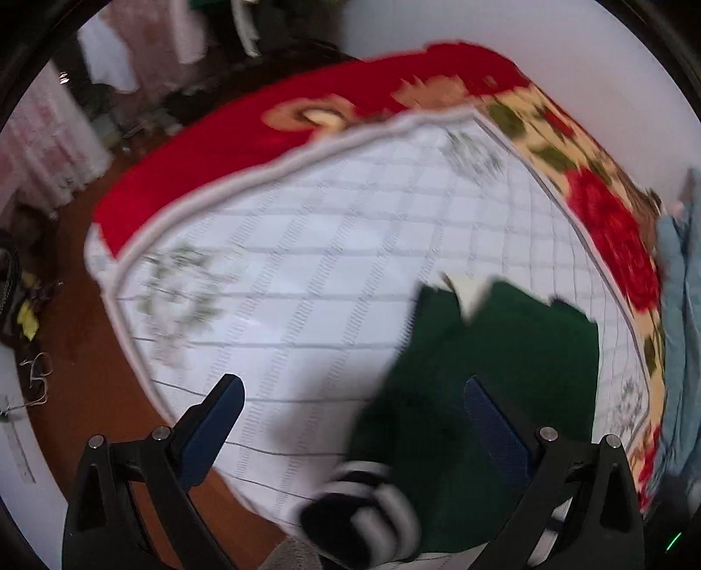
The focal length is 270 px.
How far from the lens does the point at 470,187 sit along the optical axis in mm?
384

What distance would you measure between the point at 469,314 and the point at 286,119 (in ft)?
1.33

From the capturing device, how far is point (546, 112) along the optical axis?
0.59m

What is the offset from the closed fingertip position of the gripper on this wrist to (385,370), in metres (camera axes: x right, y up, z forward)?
(0.033, -0.041, 0.142)

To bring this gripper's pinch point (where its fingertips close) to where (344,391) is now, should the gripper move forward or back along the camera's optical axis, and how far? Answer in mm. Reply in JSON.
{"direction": "forward", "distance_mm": 128}

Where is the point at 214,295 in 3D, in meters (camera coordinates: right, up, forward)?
(-0.154, 0.002, 0.270)

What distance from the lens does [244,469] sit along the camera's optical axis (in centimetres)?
22.8

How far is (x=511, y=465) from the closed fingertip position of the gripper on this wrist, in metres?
0.09

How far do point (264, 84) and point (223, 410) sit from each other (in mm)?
1524

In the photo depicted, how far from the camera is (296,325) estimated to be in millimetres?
273

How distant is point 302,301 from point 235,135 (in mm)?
301

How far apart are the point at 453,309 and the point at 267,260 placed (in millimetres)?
219

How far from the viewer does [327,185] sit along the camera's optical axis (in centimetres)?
34.4

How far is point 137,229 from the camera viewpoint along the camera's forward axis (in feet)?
0.90

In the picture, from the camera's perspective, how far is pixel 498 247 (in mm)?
355

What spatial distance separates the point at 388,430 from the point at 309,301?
154 mm

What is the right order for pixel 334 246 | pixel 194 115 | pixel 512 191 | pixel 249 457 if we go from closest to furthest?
pixel 249 457 < pixel 334 246 < pixel 512 191 < pixel 194 115

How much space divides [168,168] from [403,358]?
0.42m

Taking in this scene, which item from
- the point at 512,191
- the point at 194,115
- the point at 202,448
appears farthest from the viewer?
the point at 194,115

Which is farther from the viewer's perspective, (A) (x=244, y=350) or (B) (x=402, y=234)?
(B) (x=402, y=234)

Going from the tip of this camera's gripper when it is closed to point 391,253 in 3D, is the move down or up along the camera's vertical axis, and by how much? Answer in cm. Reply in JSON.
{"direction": "up", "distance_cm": 8.8}

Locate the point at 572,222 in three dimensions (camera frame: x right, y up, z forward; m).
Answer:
(0.463, 0.158, 0.417)

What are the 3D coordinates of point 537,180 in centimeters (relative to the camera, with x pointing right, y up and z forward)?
(38.8, 24.7, 43.6)

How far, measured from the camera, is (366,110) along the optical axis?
0.40m

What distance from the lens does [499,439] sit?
0.07 m

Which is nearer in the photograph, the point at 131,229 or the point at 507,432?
the point at 507,432

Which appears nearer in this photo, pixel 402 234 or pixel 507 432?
pixel 507 432
